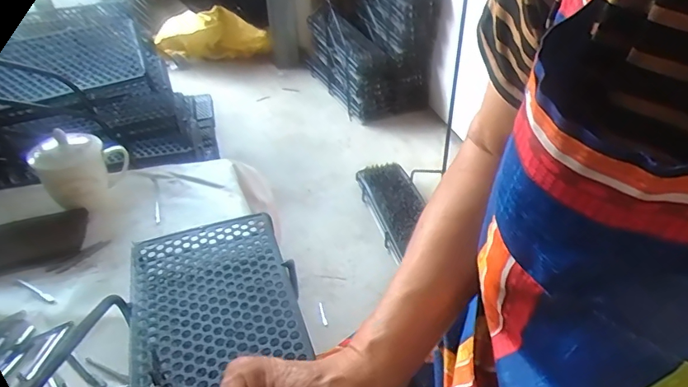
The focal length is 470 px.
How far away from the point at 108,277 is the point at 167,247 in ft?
0.380

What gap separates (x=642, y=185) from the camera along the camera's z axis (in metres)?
0.129

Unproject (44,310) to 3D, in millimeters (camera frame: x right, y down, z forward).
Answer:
(-329, 129, 513)

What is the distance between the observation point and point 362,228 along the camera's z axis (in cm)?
146.8

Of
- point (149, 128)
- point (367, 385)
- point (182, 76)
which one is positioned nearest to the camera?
point (367, 385)

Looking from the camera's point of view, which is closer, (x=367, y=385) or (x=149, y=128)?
(x=367, y=385)

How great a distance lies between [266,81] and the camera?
2.600 metres

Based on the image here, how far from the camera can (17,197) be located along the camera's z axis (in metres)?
0.680

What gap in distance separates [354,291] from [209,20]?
1.877 meters

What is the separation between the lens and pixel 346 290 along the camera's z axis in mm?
1256

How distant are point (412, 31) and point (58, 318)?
164.9cm

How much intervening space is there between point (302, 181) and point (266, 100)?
29.16 inches

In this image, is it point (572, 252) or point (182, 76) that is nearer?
point (572, 252)

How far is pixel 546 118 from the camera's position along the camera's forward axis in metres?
0.140

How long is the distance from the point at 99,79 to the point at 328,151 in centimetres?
118.5

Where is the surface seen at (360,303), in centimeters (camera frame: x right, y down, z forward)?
(4.2, 28.8, 122.0)

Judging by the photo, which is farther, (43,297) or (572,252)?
(43,297)

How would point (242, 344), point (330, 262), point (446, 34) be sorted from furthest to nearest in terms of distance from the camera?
point (446, 34) > point (330, 262) > point (242, 344)

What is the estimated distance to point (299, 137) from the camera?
189.0 cm

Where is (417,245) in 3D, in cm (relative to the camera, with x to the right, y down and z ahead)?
(5.3, 3.8, 33.7)

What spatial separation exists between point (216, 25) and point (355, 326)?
196.6 cm

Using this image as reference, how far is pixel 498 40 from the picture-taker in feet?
0.944

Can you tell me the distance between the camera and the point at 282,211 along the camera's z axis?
59.74 inches
